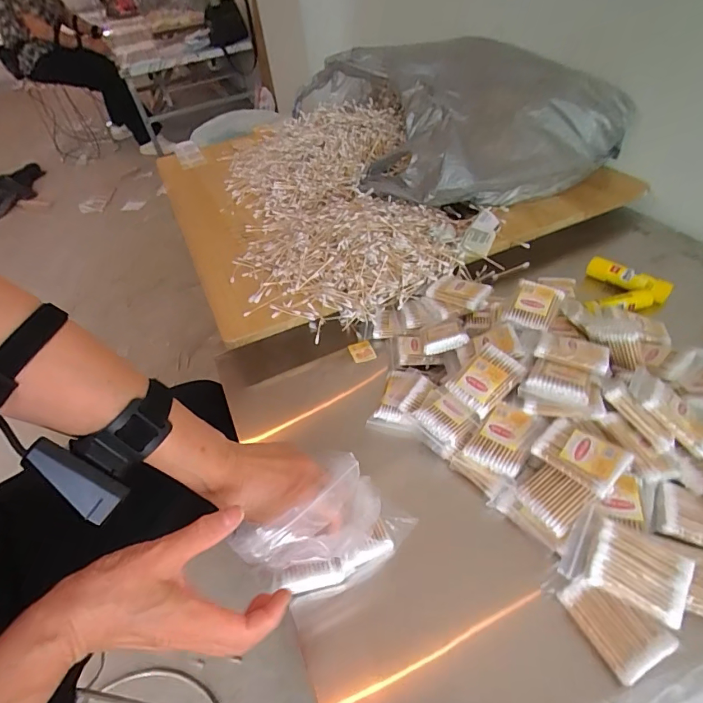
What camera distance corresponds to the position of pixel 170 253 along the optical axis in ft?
5.489

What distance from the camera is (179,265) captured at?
1.616 m

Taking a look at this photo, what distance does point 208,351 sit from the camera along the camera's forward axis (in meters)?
1.415

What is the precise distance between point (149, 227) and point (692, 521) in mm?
1945

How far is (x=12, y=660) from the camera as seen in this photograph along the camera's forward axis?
0.232m

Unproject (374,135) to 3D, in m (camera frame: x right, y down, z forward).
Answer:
(0.044, -0.421, 0.848)

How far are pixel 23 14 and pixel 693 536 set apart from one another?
296.4 cm

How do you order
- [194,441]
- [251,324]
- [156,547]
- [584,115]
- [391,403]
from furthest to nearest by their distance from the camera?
[584,115] → [251,324] → [391,403] → [194,441] → [156,547]

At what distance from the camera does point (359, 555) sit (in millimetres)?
401

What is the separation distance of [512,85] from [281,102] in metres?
1.940

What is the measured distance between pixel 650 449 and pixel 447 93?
68.3 cm

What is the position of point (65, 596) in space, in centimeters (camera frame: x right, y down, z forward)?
(-17.2, 14.7, 26.0)

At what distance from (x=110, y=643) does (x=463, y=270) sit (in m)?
0.581

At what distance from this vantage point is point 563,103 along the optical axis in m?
0.660

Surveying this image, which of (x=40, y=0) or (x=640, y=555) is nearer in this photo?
(x=640, y=555)

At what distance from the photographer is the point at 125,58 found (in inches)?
79.03

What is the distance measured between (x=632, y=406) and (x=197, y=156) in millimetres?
1031

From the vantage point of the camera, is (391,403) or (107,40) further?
(107,40)

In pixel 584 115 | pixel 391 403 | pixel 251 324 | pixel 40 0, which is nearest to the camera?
pixel 391 403

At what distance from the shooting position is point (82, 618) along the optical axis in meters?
0.255

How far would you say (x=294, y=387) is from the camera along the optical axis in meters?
0.675

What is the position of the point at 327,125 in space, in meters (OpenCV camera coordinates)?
(-0.049, -0.462, 0.889)

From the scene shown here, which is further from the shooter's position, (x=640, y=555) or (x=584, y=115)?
(x=584, y=115)
